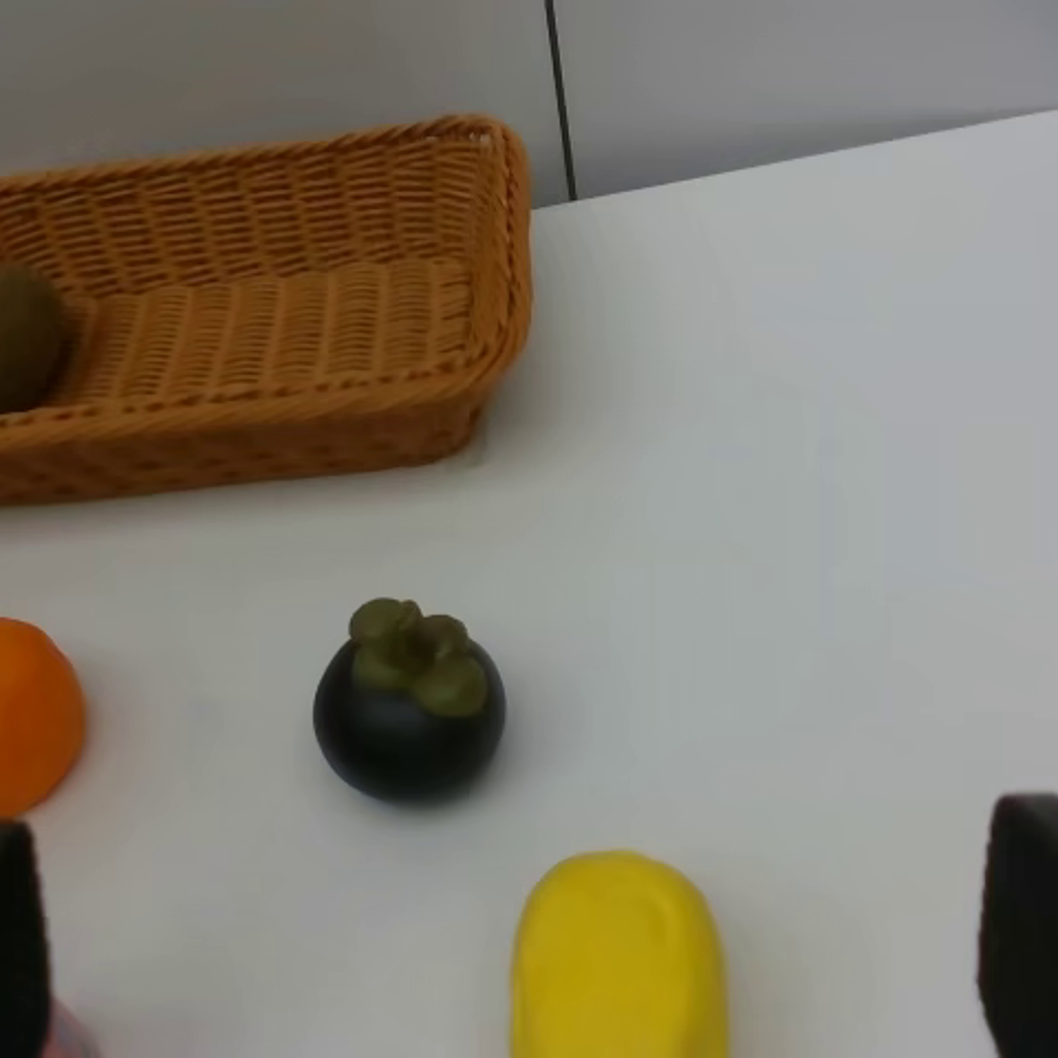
What's the mangosteen's width?
Answer: From the image, the width of the mangosteen is estimated at 0.059 metres.
please estimate depth for the tan basket
Answer: The tan basket appears at a camera distance of 0.663 metres.
What's the z-distance of the mangosteen from the camera?
Answer: The depth of the mangosteen is 0.411 metres.
